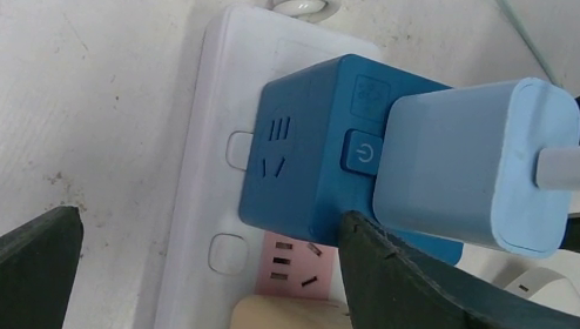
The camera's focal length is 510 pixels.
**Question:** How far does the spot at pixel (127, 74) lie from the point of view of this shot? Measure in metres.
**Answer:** 0.214

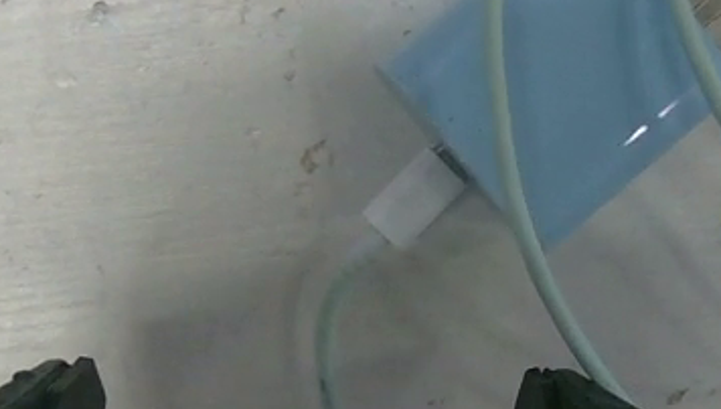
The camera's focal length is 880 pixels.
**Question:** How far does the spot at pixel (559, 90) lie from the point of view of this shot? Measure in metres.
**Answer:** 0.139

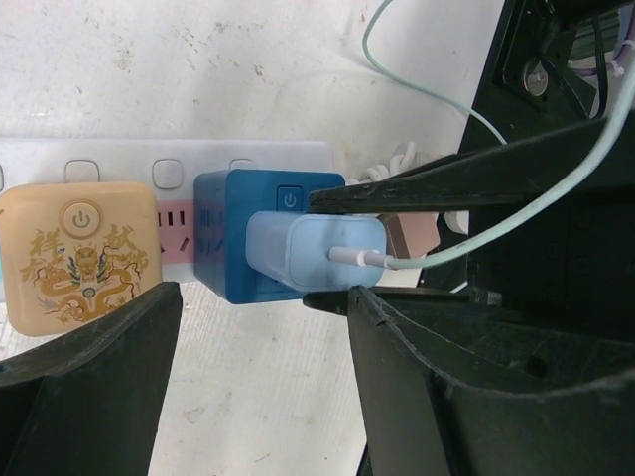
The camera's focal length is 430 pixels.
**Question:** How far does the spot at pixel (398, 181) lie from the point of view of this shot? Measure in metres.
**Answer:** 0.155

